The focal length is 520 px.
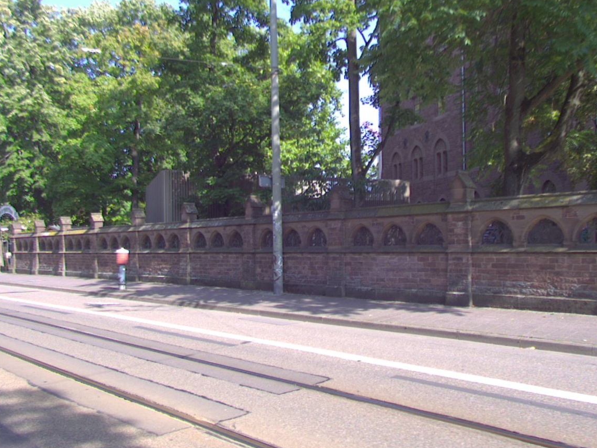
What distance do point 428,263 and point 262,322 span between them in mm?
3995

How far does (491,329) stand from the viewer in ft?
27.3

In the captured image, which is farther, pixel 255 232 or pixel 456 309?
pixel 255 232

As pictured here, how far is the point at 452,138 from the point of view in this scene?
112 feet

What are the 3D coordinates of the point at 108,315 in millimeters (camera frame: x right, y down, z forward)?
(-4273, 1996, 11788)

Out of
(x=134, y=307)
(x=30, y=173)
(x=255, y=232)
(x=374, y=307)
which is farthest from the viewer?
(x=30, y=173)

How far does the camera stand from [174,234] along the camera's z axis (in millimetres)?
19099

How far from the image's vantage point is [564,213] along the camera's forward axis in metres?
9.74

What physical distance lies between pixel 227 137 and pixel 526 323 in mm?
15902

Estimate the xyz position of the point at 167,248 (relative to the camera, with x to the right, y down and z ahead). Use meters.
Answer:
(-4.81, 0.90, 19.34)

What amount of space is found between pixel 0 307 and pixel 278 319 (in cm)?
786

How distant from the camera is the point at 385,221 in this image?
41.3ft

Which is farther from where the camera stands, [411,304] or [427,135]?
[427,135]

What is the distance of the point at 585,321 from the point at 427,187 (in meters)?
28.8

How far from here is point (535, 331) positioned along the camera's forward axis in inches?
318

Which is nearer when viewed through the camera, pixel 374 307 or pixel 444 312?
pixel 444 312

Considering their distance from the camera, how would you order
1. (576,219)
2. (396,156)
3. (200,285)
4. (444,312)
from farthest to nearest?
(396,156)
(200,285)
(444,312)
(576,219)

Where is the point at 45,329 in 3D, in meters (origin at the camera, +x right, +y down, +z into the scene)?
(-4.63, 1.88, 9.62)

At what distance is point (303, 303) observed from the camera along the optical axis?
12827 mm

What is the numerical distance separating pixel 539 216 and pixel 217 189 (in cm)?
1551

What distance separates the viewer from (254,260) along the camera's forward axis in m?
15.9

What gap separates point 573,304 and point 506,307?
123cm

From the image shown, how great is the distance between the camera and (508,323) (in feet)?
28.8
